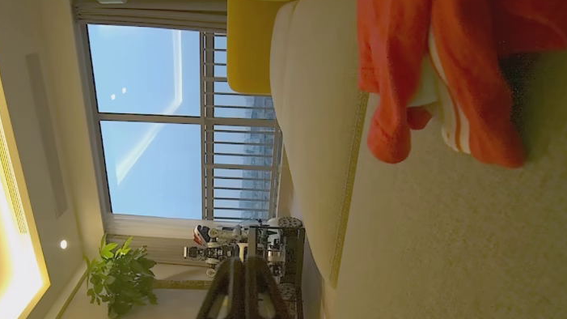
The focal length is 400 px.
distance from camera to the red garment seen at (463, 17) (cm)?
16.3 centimetres
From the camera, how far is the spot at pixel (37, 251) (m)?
3.331 metres
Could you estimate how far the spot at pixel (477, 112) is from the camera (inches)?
7.0 inches
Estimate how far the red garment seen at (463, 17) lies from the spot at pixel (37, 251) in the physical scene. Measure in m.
4.011 metres
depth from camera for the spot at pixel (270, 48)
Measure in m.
2.865 metres
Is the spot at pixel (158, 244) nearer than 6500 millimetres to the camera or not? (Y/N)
Y
